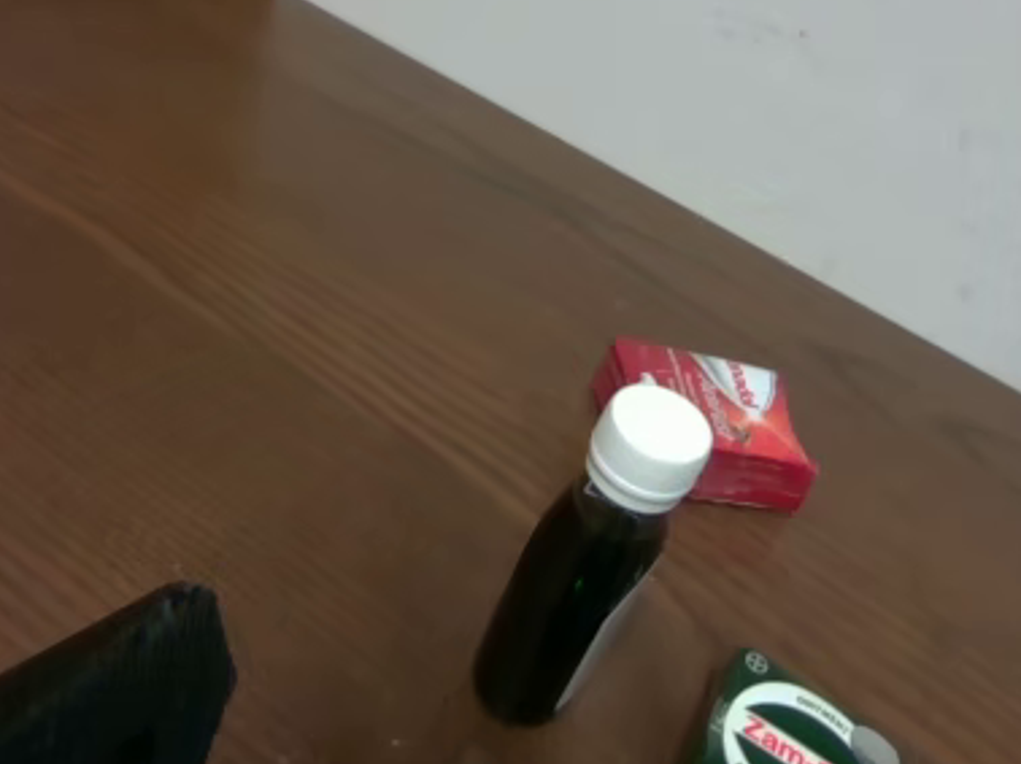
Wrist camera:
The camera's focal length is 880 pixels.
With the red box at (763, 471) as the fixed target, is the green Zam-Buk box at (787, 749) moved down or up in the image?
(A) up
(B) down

(A) up

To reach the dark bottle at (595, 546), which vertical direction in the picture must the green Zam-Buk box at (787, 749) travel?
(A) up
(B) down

(A) up

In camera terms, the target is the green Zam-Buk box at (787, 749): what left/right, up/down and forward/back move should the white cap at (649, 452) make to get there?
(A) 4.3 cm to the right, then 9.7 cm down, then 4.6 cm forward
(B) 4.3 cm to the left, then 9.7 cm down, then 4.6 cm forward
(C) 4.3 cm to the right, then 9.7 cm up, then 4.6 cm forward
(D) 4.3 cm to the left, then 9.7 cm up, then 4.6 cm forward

(A) 4.3 cm to the right, then 9.7 cm down, then 4.6 cm forward

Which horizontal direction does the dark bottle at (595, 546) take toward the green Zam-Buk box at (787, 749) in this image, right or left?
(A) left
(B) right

(B) right

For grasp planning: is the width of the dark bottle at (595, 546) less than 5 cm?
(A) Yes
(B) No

(A) Yes

